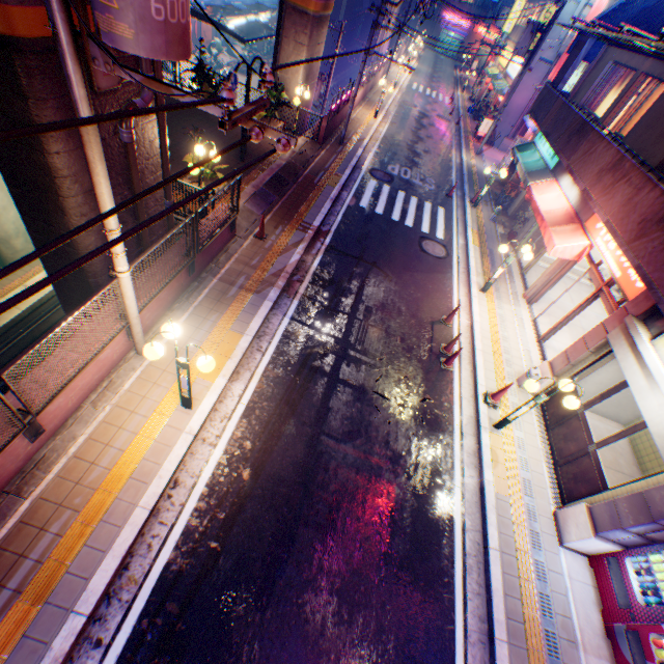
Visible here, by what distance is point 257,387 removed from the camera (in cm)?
770

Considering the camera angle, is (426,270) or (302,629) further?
(426,270)

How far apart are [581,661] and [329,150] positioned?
769 inches

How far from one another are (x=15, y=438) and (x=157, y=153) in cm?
656

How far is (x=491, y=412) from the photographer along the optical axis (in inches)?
350

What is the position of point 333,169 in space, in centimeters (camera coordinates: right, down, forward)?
(7, -779, 1594)

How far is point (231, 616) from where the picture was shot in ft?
16.7

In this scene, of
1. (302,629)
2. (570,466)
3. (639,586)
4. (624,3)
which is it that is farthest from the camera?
(624,3)

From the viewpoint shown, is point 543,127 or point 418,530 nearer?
point 418,530

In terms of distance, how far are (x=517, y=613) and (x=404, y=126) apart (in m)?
27.8

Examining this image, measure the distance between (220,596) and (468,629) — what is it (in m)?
4.32

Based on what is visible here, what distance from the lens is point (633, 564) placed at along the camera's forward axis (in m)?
6.30

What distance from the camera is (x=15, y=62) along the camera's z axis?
4625mm

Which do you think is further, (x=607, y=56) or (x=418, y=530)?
(x=607, y=56)

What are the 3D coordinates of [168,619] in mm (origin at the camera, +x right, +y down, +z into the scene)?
(-2405, 4238, 4887)

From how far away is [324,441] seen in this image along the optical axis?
731cm

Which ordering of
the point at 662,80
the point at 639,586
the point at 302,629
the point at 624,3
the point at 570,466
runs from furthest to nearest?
the point at 624,3 → the point at 662,80 → the point at 570,466 → the point at 639,586 → the point at 302,629

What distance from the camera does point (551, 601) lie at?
6.30 meters

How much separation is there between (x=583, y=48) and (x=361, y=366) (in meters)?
16.1

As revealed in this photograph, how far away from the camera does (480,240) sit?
15.5 m

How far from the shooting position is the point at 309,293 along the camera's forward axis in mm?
10234

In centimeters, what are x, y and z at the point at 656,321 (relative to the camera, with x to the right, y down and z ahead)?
(692, -23, 709)

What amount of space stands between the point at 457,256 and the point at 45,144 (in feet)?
44.0
